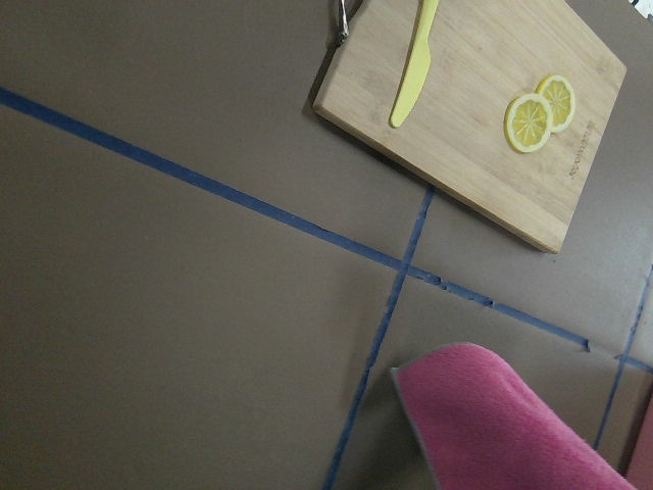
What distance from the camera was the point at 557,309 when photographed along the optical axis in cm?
57.5

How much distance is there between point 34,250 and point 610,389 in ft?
2.273

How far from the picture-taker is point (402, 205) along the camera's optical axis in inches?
18.01

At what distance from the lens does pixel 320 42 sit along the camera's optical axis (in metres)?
0.400

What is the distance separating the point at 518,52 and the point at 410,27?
13.3 cm

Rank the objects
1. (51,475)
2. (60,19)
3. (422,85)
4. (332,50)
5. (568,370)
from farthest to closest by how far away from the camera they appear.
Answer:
1. (568,370)
2. (422,85)
3. (332,50)
4. (51,475)
5. (60,19)

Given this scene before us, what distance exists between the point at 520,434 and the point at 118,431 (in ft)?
1.032

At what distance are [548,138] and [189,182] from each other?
0.380m

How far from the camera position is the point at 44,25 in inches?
12.32

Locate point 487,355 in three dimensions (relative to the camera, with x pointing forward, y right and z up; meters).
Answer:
(0.445, 0.150, -0.101)

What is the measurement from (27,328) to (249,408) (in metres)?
0.184

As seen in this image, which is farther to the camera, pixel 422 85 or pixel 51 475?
pixel 422 85

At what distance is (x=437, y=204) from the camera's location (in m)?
0.476

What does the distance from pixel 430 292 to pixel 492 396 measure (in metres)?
0.120

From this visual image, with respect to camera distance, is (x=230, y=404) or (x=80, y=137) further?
(x=230, y=404)

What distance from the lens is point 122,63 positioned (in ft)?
1.104

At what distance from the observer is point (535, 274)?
1.804 ft

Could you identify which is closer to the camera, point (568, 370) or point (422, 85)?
point (422, 85)

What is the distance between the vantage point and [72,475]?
1.163 ft

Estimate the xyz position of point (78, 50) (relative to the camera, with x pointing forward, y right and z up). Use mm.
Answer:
(323, -170, 135)

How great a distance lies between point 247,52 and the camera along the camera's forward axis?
1.227 ft

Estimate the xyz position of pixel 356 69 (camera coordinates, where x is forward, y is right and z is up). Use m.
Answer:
(0.402, 0.025, 0.151)

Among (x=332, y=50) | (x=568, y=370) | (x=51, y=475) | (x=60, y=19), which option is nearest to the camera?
(x=60, y=19)
